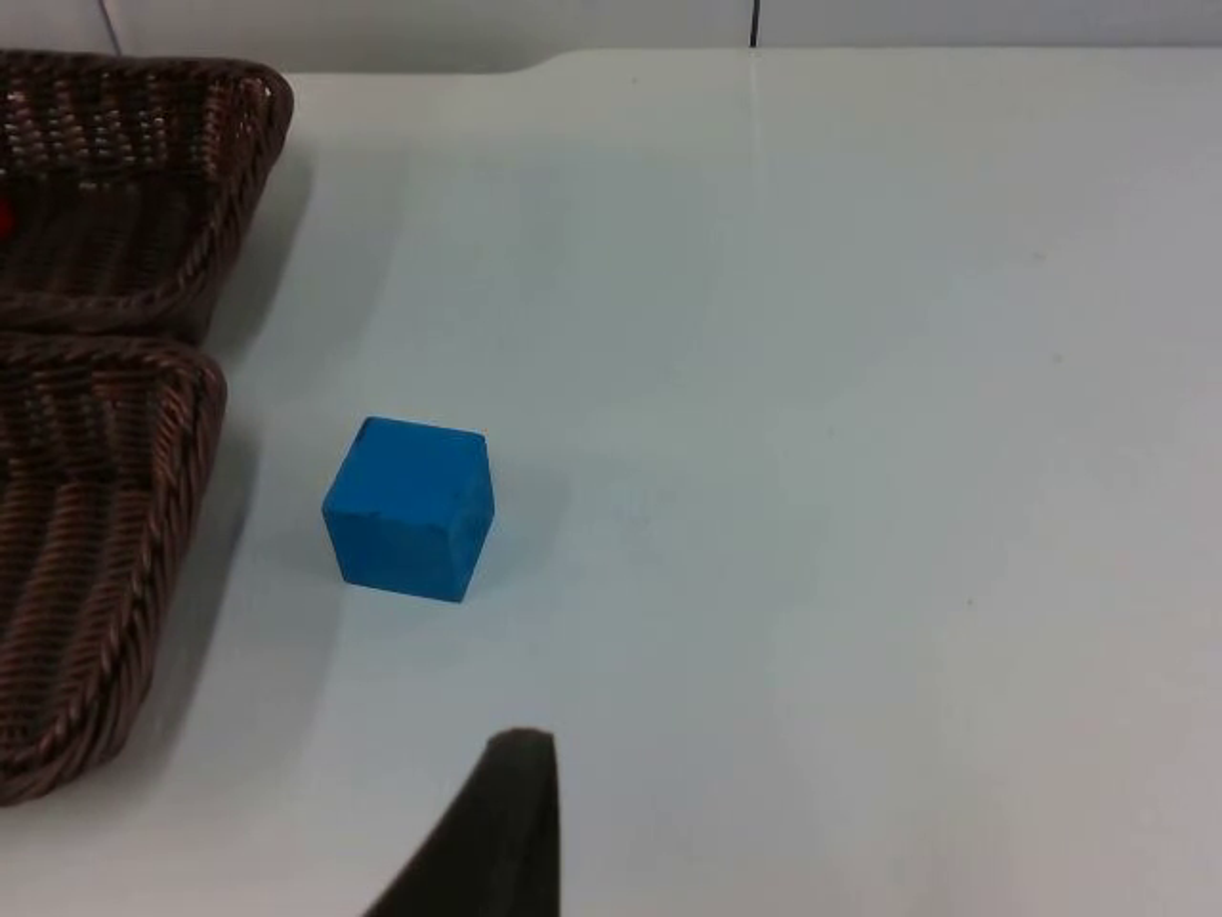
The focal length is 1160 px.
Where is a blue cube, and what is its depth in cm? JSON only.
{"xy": [407, 509], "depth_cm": 43.4}
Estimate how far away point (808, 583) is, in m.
0.472
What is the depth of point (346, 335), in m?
0.568
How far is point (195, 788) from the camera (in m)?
0.418
